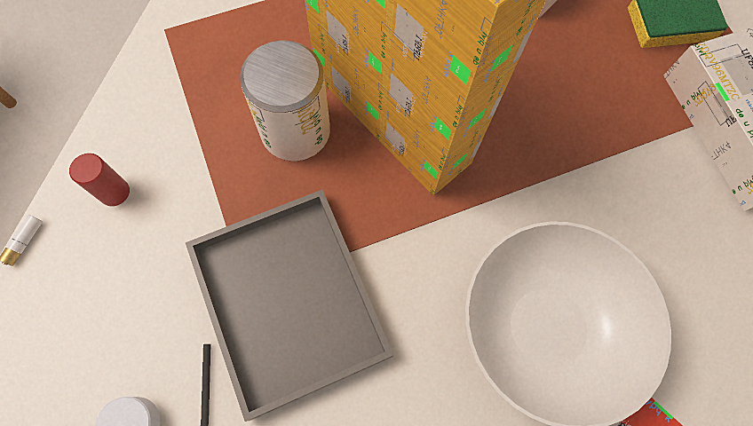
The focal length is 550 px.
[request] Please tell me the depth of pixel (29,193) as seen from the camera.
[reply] Maybe 1.295 m.
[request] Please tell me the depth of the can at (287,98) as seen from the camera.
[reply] Maybe 0.474 m.
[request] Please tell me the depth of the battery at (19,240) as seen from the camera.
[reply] Maybe 0.529 m.
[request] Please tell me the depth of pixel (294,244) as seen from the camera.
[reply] Maybe 0.542 m.
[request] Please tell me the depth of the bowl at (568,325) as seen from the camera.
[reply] Maybe 0.525 m.
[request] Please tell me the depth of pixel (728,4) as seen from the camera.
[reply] Maybe 0.659 m.
